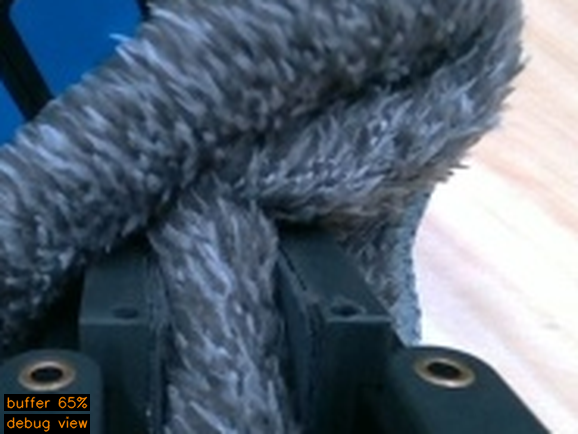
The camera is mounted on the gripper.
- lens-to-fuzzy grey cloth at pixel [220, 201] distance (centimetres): 8.6
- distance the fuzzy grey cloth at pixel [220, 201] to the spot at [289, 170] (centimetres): 1.0
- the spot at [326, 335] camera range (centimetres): 7.4
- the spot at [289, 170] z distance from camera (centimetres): 9.0
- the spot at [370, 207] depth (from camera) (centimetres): 9.7
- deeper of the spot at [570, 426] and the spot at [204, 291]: spot at [570, 426]
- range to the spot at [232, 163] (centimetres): 8.9
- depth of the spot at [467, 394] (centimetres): 7.0
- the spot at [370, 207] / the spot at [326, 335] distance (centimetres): 2.8
